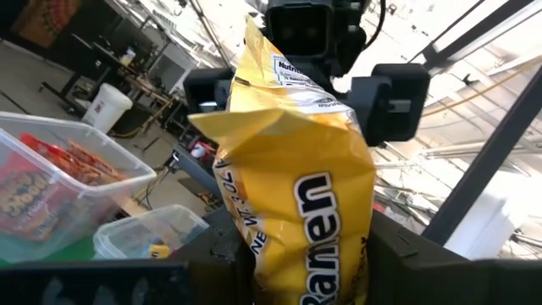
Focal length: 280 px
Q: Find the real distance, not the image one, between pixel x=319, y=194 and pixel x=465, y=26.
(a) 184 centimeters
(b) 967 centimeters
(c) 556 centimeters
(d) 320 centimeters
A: a
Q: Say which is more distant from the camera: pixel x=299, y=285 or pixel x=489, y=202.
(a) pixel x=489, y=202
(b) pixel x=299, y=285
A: a
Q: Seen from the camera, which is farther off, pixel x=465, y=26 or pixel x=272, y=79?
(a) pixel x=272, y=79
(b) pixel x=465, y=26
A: b
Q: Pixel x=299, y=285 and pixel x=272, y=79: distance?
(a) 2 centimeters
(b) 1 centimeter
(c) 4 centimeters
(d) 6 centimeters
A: d
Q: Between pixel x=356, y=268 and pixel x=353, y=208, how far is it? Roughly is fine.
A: 2 centimeters
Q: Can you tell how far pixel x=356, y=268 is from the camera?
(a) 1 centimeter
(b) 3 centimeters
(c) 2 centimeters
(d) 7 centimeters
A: d
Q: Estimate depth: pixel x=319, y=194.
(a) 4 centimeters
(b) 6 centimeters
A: b
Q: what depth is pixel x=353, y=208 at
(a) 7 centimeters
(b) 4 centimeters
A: a
